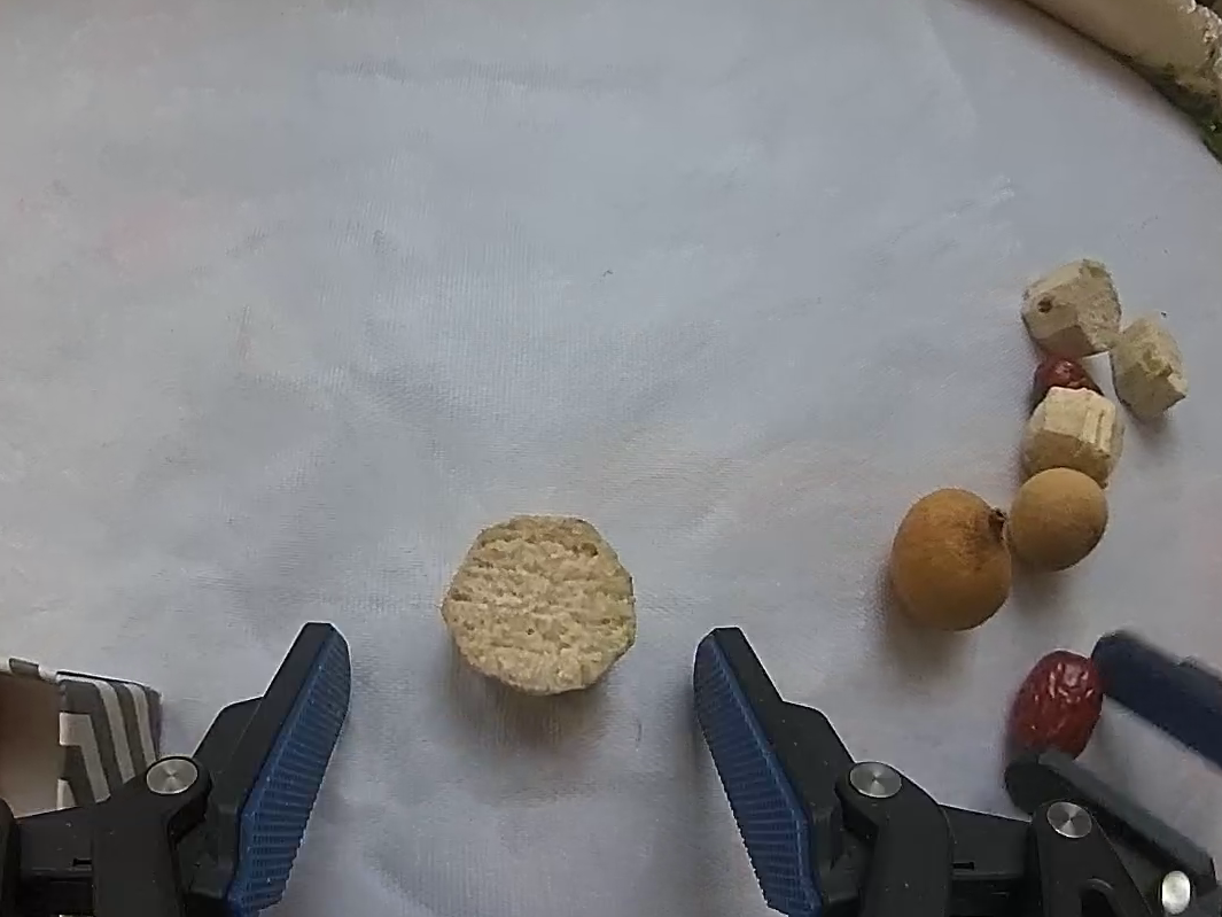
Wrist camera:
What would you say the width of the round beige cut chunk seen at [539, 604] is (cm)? The round beige cut chunk seen at [539, 604]: about 3.1 cm.
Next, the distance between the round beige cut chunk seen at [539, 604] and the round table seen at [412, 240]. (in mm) I get 88 mm.
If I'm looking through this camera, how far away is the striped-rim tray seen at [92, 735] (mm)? The depth is 89 mm.
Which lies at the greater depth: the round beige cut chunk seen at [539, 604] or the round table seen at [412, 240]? the round table
